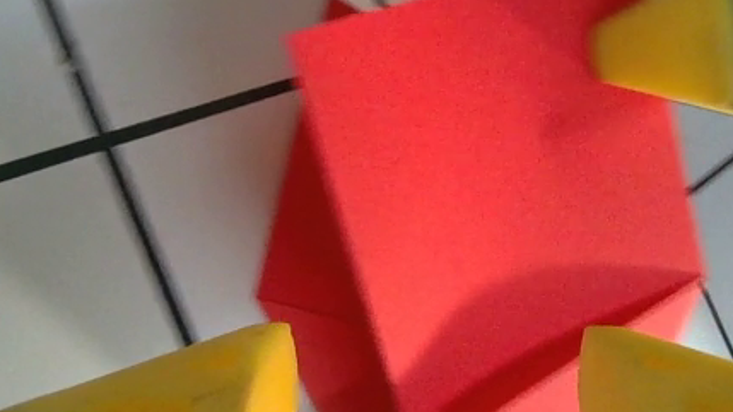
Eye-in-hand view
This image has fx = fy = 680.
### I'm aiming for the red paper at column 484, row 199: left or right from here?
Confirmed: right.

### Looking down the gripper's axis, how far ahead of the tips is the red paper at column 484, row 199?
About 70 millimeters along the axis.

